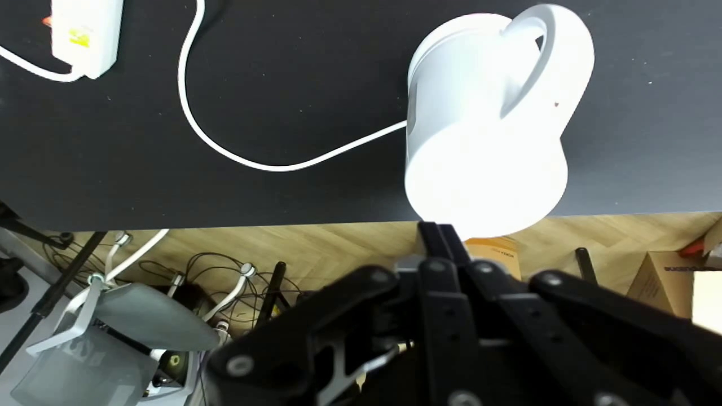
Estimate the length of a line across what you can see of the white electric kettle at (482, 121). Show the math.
Real size ≈ 12.7 cm
Edges: (407, 120), (567, 123)
Size in the image = √((567 - 407)² + (123 - 120)²) = 160 px
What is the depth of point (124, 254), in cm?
225.1
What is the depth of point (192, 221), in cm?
71.2
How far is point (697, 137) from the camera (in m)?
0.47
